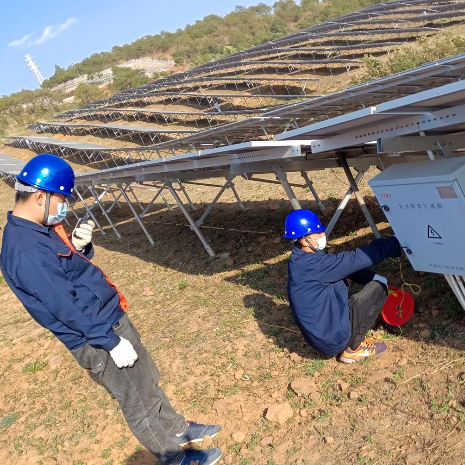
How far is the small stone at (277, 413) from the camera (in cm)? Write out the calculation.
Edges: (265, 413), (293, 413)
Real span ≈ 22.9 cm
Span in pixels = 293 − 265 = 28 px
Focal length ≈ 500 px
Distance from the camera = focal length × real span ÷ span in pixels = 500 × 22.9 ÷ 28 = 408.9 cm
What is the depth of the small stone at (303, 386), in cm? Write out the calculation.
Edges: (290, 386), (316, 386)
Real span ≈ 21.9 cm
Span in pixels = 316 − 290 = 26 px
Distance from the camera = focal length × real span ÷ span in pixels = 500 × 21.9 ÷ 26 = 421.2 cm
